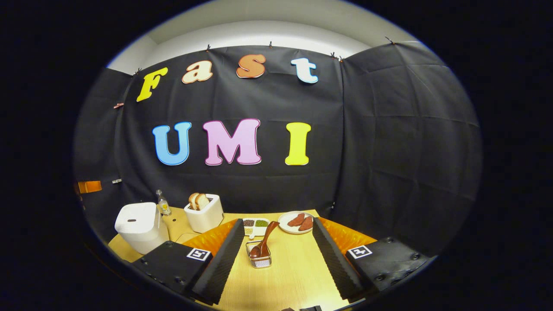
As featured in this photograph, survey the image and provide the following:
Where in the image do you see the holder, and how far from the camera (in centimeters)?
[260, 255], 35.6 centimeters

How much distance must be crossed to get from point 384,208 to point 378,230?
0.567 ft

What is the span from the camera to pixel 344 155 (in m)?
0.93

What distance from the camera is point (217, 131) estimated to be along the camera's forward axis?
784mm

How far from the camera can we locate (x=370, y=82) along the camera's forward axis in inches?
24.93

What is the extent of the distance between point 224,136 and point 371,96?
3.272 feet

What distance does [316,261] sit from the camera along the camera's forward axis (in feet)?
1.23

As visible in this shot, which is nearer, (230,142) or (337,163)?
(230,142)

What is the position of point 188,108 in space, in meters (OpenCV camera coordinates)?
(-0.570, -0.374, 0.704)

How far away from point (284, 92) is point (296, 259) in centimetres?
103.8

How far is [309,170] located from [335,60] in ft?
3.72

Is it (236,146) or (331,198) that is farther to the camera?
(331,198)

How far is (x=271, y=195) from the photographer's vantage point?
0.90 m

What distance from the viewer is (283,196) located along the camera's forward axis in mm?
913

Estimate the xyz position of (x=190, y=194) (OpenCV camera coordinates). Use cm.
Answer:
(-60.0, 27.3, 79.8)

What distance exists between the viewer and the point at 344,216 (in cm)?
87.2

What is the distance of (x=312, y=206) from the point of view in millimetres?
970
